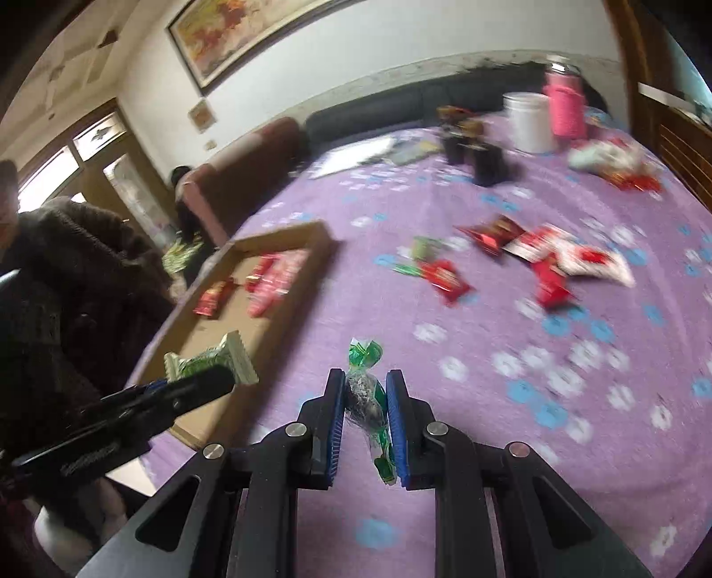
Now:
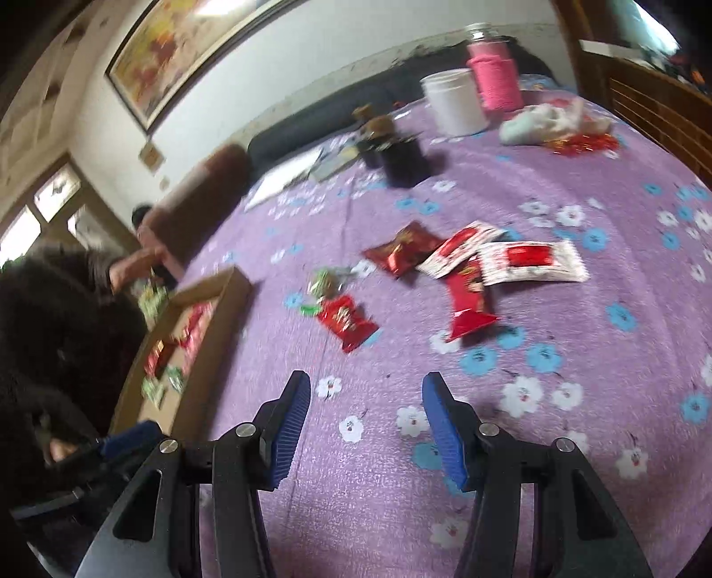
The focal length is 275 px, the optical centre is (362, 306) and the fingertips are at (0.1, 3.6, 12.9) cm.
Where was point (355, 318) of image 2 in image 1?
[458, 280]
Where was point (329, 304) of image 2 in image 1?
[429, 266]
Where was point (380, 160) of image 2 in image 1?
[469, 157]
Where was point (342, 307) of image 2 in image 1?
[446, 269]
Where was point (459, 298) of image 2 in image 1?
[543, 277]
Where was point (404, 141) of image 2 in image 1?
[491, 146]
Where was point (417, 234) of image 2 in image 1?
[510, 224]
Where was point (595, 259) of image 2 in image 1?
[637, 271]
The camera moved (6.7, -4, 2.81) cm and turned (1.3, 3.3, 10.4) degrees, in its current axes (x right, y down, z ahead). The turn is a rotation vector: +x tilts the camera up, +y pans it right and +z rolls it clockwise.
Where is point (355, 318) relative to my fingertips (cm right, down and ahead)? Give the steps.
Same point in image 1: (458, 280)
Lens distortion: small
Without the rotation = (458, 280) rotated by (-1.3, -3.3, -10.4) degrees = (435, 272)
Parallax in x = 435 - 355 = 80 px
Pixels from centre = 435 - 362 = 73 px
Depth = (focal length × move right - pixels from centre × move ahead) / parallax = (275 × 6.7 - 73 × 2.81) / 80 = (1842.5 - 205.13) / 80 = 1637.37 / 80 = 20.5 cm
Right of the camera = (x - centre x) × depth / focal length = (355 - 362) × 20.5 / 275 = -0.5 cm
Down from the camera = (y - centre y) × depth / focal length = (318 - 306) × 20.5 / 275 = 0.9 cm
Offset = (right, down, depth) - fingertips = (-0.5, 0.9, 20.5) - (0.1, 3.6, 12.9) = (-0.6, -2.7, 7.6) cm
Between the fingers? no
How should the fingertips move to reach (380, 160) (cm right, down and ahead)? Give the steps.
Same point in image 1: (469, 157)
Lens distortion: too large to triangulate
Depth by eye ≈ 29.1 cm
Right of the camera ≈ 2.1 cm
Down from the camera ≈ -17.2 cm
Offset = (right, down, depth) - fingertips = (2.1, -17.2, 29.1) - (0.1, 3.6, 12.9) = (2.0, -20.8, 16.2) cm
Between the fingers? no
